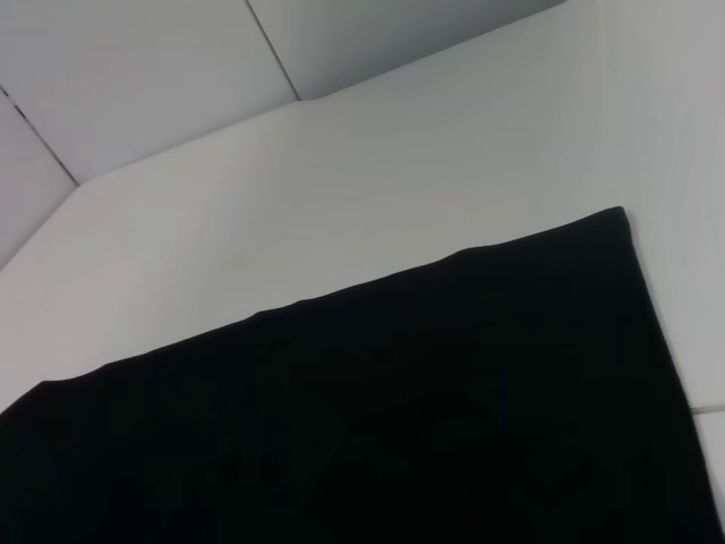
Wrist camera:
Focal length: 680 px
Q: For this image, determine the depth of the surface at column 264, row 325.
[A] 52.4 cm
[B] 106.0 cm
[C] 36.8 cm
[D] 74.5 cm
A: [A] 52.4 cm
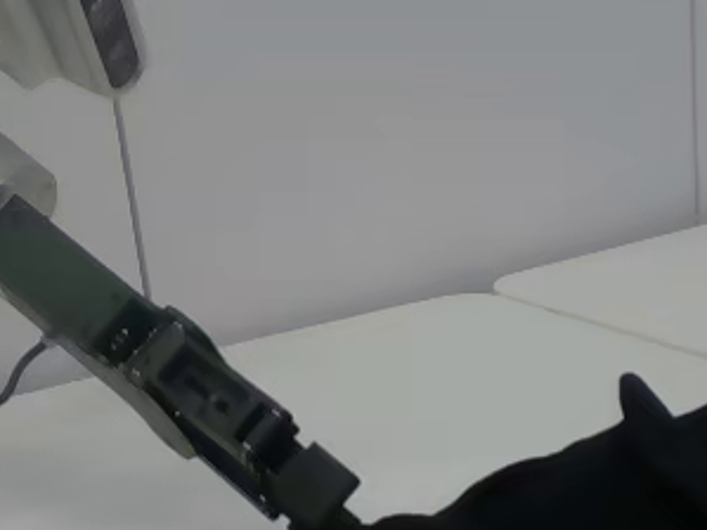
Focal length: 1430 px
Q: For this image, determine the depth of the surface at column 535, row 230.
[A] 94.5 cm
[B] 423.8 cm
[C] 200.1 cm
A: [A] 94.5 cm
